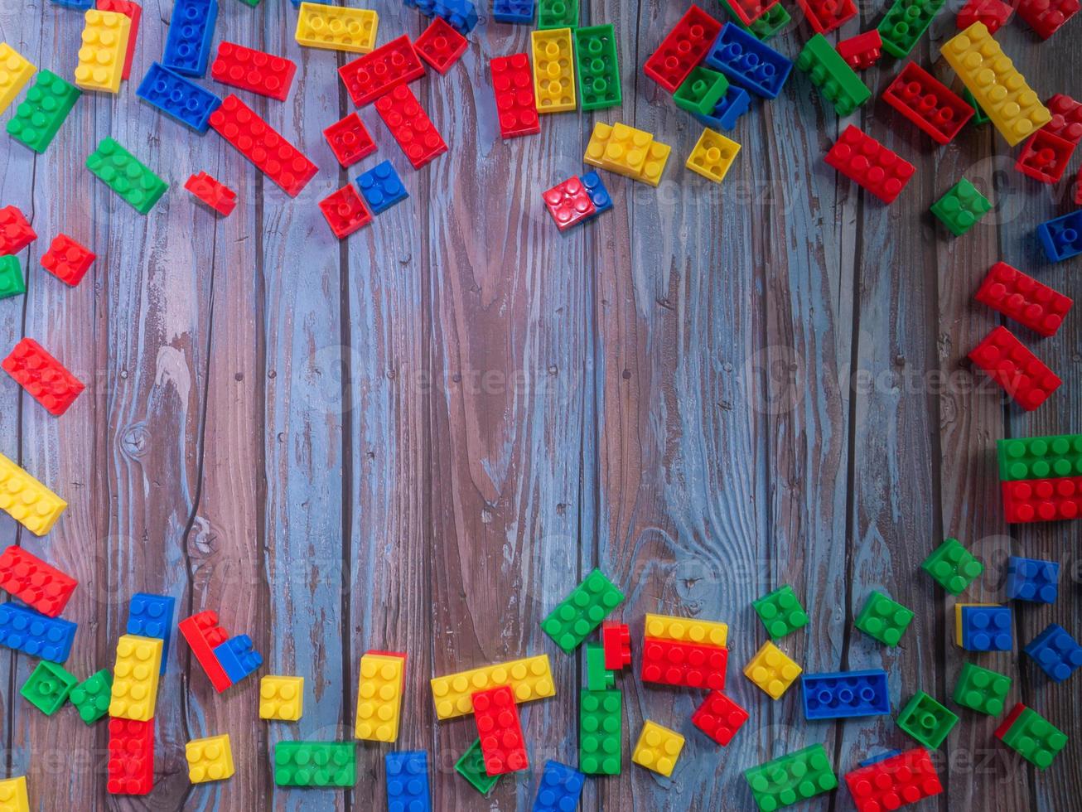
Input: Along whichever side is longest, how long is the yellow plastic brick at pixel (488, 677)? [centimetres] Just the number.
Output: 4.6
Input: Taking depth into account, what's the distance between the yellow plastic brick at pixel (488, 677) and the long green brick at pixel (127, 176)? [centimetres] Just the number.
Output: 23.8
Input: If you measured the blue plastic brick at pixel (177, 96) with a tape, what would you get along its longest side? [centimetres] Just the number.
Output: 2.9
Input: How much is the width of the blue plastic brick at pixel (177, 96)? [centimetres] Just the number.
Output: 1.6
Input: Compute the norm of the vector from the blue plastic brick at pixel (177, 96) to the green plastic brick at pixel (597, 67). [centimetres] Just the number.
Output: 16.2
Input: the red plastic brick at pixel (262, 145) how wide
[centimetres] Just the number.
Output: 1.5
